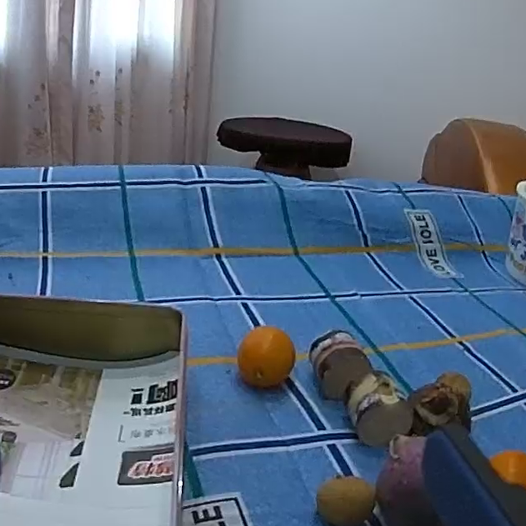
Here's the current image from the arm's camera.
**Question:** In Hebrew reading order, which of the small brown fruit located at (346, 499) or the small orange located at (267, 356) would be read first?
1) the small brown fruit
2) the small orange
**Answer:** 1) the small brown fruit

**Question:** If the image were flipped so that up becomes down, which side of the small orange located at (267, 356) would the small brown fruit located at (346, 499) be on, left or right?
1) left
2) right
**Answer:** 2) right

